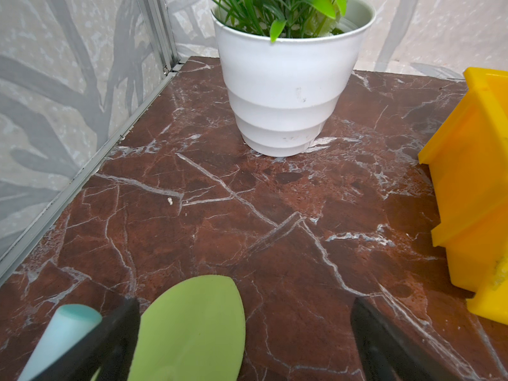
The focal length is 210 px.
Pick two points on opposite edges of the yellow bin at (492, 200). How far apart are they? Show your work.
Actual span ≈ 18.2 cm
Opposite edges: (484, 69), (484, 317)
Span in pixels = 317 − 69 = 248 px
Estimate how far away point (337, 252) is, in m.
0.176
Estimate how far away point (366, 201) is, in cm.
20.3
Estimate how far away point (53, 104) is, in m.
0.261
